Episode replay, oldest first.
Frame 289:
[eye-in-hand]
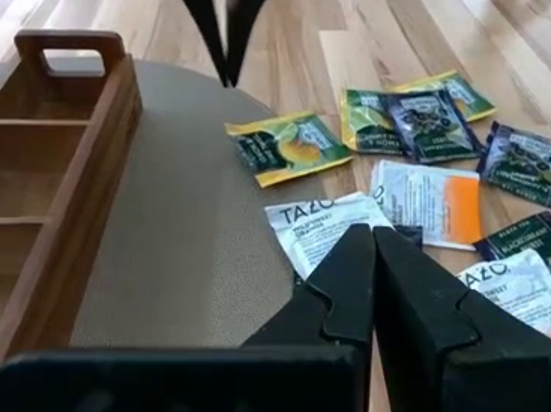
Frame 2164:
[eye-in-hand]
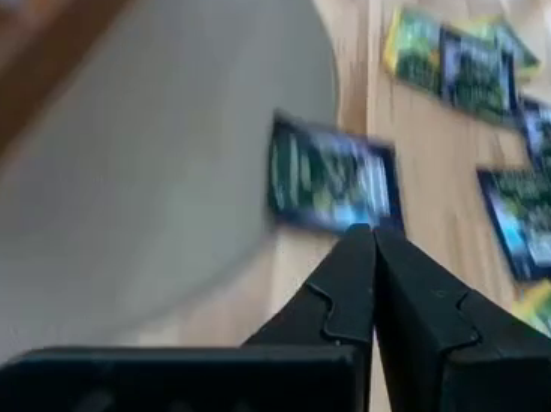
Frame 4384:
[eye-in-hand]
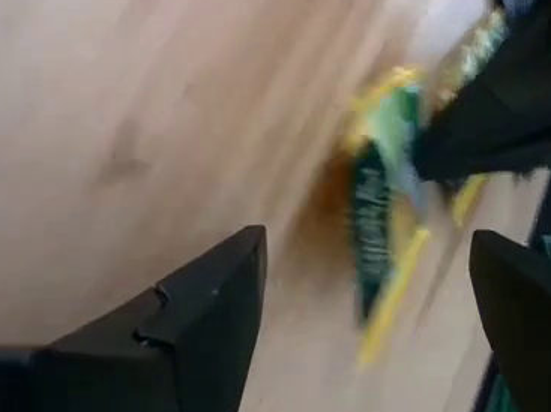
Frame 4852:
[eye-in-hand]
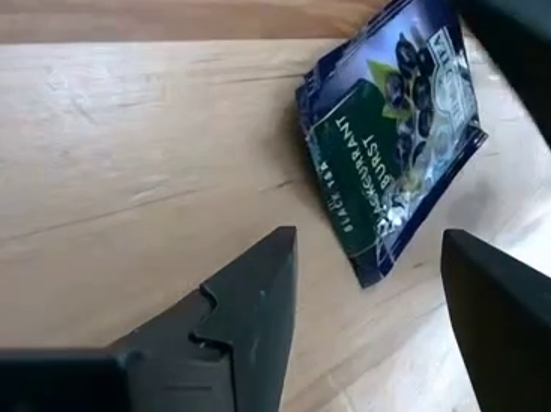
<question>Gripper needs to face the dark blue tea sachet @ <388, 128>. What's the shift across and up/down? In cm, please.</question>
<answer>right: 0.3 centimeters; up: 2.2 centimeters</answer>
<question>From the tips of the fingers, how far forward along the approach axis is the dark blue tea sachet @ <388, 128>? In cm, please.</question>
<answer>2.6 centimeters</answer>
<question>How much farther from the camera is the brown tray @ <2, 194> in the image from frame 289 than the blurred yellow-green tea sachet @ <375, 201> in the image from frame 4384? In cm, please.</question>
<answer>14.6 centimeters</answer>
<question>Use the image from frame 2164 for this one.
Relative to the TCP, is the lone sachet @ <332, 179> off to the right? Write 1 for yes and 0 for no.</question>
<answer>0</answer>
